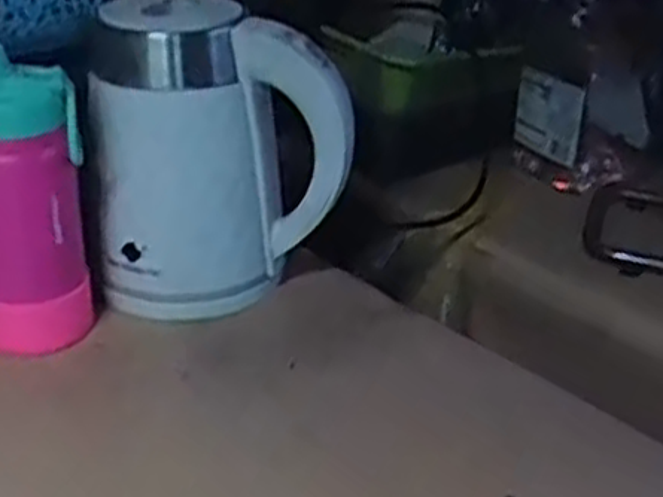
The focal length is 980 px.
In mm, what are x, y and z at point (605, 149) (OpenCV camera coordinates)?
(282, -102, 1001)

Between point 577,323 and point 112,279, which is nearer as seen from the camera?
point 112,279

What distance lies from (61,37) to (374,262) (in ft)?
1.190

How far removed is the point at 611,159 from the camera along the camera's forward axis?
39.69 inches

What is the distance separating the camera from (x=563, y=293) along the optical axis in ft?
2.844

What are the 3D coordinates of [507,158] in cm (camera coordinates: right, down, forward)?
(18.8, -9.6, 104.1)

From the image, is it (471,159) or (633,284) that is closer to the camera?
(633,284)

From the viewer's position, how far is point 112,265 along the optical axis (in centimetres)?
73.0

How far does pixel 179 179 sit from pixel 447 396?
243 millimetres

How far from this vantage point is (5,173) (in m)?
0.647

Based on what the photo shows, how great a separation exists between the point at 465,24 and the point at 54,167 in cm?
53.0

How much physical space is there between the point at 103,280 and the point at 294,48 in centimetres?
22.4

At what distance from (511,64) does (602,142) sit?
4.88 inches

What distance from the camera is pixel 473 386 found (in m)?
0.670

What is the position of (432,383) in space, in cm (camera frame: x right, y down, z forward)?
(7.0, 9.3, 67.6)

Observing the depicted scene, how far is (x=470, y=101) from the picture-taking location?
98.9cm

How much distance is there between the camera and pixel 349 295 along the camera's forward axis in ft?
2.507

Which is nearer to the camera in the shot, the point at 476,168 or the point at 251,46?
the point at 251,46

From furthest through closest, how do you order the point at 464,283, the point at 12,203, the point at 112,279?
1. the point at 464,283
2. the point at 112,279
3. the point at 12,203

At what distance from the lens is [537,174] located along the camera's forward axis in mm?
1040

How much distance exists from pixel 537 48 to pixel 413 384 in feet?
1.466

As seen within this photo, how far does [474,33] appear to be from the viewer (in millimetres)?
1025

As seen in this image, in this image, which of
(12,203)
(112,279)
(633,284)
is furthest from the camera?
(633,284)
